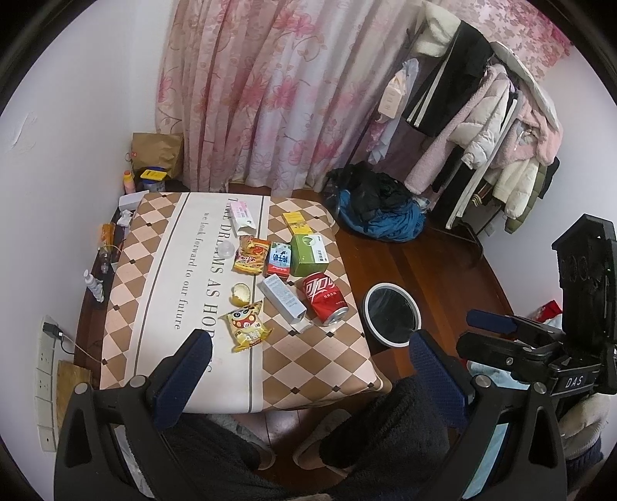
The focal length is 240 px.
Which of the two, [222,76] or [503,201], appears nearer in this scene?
[222,76]

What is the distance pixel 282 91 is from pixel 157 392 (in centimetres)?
122.2

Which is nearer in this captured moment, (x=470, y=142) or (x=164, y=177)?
(x=470, y=142)

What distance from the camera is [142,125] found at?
0.858m

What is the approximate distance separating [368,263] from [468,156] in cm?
78.5

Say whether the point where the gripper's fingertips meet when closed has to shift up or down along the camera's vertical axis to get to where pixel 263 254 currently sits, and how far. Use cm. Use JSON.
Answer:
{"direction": "up", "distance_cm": 5.2}

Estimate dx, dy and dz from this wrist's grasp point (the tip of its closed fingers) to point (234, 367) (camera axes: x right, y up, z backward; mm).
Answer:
(-136, -156, -253)

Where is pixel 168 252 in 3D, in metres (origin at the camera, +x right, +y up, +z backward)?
(-0.325, 0.021, -0.475)

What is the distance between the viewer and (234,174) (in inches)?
51.67

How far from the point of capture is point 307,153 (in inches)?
50.83

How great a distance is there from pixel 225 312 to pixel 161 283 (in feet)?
0.511

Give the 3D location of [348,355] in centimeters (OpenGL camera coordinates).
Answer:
(8.1, -19.5, -46.5)

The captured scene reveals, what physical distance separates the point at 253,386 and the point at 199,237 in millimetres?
363

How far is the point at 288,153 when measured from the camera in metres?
1.148

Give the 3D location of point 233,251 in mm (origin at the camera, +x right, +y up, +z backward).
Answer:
(-176, 25, -522)

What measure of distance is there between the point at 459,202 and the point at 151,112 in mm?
1756

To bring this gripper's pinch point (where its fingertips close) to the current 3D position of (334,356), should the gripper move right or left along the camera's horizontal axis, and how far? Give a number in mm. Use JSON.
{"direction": "right", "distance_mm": 49}

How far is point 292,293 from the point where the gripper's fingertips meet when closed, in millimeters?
350

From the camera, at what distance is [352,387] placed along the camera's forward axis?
422mm

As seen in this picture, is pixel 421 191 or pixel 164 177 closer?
pixel 164 177

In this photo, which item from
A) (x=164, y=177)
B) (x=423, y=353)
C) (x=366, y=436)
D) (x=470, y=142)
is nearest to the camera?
(x=423, y=353)

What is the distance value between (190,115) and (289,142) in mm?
523

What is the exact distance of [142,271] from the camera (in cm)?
42.4

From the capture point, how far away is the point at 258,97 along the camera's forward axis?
880mm

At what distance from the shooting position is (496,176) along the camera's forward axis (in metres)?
1.077

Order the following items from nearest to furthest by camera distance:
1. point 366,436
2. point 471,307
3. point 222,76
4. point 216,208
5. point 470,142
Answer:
point 366,436, point 216,208, point 222,76, point 470,142, point 471,307

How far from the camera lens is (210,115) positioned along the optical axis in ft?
2.575
